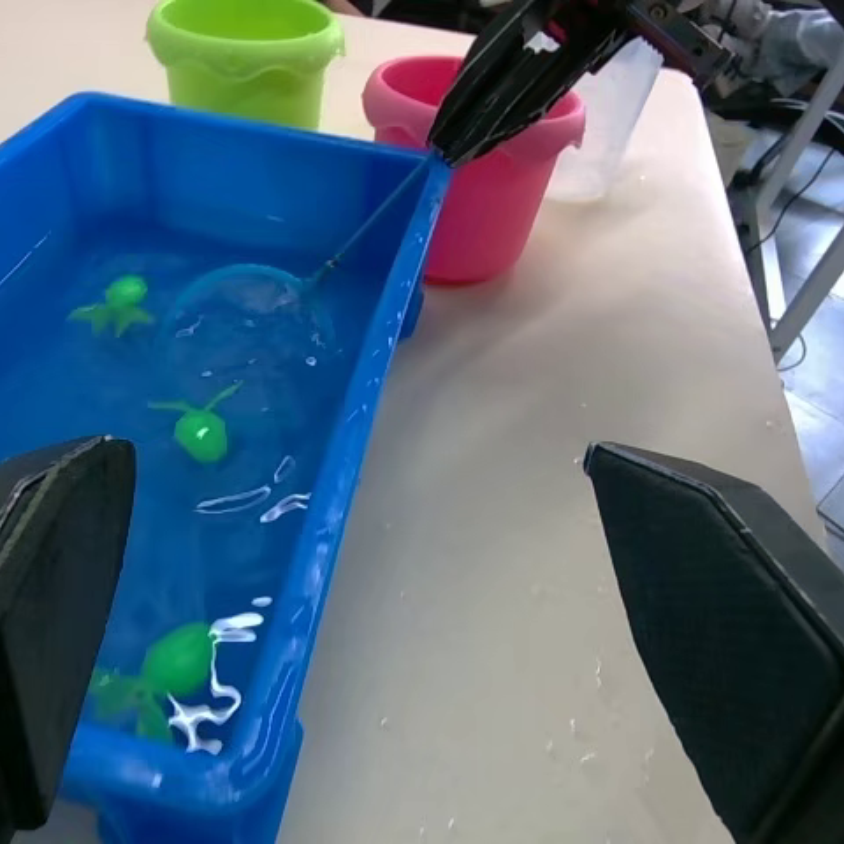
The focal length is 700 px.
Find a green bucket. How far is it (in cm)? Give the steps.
Pixel: (236, 57)
Edges: (162, 64), (326, 64)
Apparent size = 326 - 162 = 164 px
Real size: about 8.6 cm
Distance from the camera = focal length * real size / apparent size = 700 * 8.6 / 164 = 36.7 cm
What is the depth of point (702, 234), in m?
0.48
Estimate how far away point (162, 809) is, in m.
0.13
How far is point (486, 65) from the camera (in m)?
0.27
